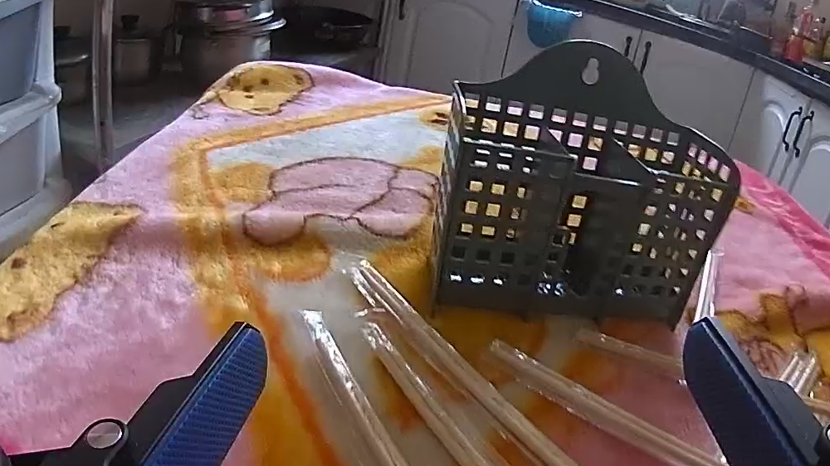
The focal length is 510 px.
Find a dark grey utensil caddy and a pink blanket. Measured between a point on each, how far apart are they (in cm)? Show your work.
Dark grey utensil caddy: pixel (603, 226), depth ≈ 29.0 cm
Pink blanket: pixel (240, 211), depth ≈ 34.3 cm
Offset in the image plane ≈ 24.2 cm
Depth offset = 34.3 − 29.0 = 5.3 cm
Total distance = √(offset in the image plane² + depth offset²) = √(24.2² + 5.3²) = 24.8 cm
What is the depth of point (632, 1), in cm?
179.5
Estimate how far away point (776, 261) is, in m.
0.453
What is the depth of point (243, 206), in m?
0.353
